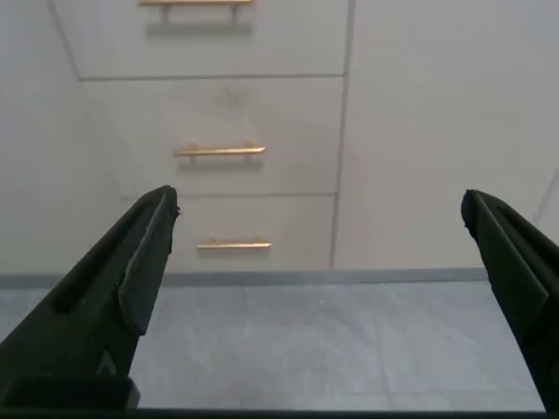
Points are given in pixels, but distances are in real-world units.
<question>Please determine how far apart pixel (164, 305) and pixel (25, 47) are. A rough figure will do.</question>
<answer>59 cm.</answer>
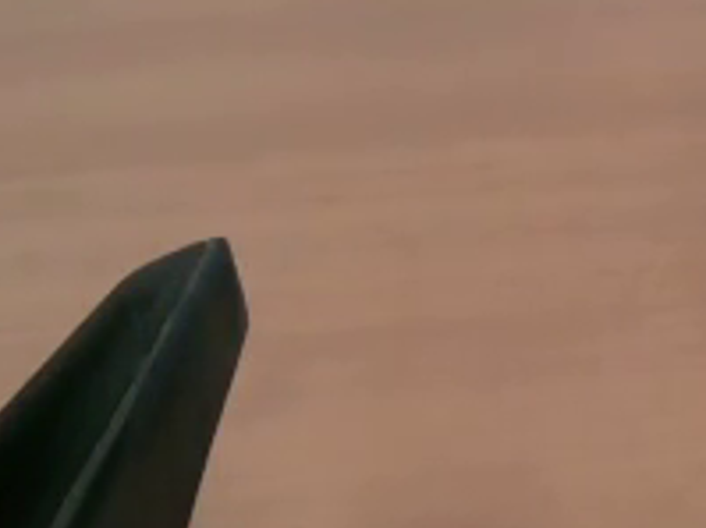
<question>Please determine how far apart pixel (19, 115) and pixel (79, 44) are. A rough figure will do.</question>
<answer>7 cm.</answer>
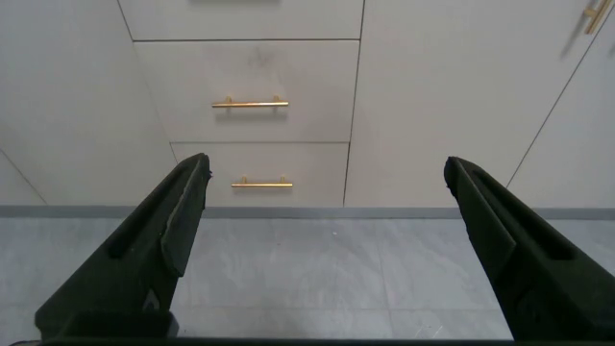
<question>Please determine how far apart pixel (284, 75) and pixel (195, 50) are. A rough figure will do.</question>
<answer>18 cm.</answer>
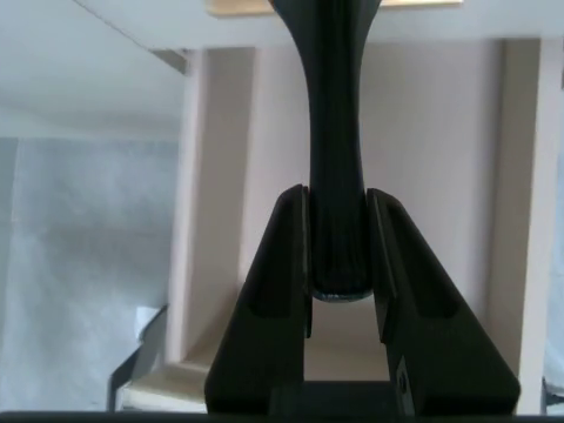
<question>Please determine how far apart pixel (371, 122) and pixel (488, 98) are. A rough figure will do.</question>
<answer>15 cm.</answer>
